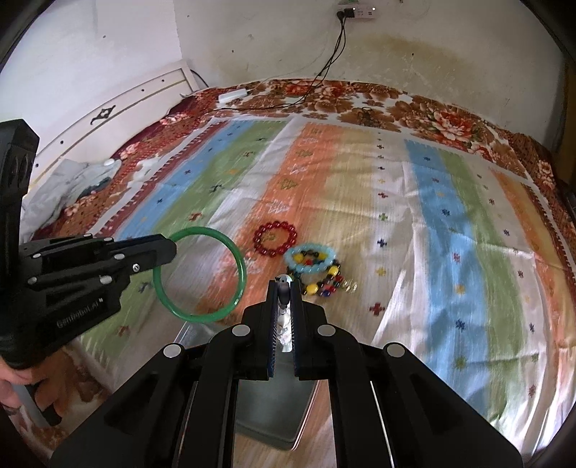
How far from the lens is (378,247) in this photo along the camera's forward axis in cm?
32.2

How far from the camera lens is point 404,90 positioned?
2.364 feet

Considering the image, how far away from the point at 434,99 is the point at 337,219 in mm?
843

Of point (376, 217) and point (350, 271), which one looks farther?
point (376, 217)

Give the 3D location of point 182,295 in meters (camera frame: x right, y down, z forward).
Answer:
(-0.149, 0.084, 0.283)

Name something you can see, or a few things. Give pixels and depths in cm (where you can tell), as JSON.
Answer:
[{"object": "striped cloth", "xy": [449, 223], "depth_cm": 33.6}, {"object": "white adapter", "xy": [233, 97], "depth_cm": 88.1}, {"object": "pale blue bead bracelet", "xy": [309, 259]}, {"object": "bed", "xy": [449, 119], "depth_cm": 60.6}, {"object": "grey metal tin", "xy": [273, 410], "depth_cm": 17.9}, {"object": "red bead bracelet", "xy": [275, 239]}]

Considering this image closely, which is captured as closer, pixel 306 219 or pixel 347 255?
pixel 347 255

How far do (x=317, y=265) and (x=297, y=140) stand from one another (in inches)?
15.99

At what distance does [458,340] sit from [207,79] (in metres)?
1.486

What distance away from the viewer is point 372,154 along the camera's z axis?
0.505 meters

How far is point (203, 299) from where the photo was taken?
28.0cm

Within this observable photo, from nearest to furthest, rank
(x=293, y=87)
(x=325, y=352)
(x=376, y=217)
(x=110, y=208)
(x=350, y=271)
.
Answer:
(x=325, y=352), (x=350, y=271), (x=376, y=217), (x=110, y=208), (x=293, y=87)

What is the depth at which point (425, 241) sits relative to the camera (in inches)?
12.33

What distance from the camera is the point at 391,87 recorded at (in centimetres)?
72.3

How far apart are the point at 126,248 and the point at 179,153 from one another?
592 mm

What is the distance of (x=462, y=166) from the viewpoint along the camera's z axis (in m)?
0.480

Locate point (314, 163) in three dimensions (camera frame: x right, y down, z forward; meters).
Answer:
(0.063, -0.165, 0.488)

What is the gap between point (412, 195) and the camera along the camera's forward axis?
1.298 ft
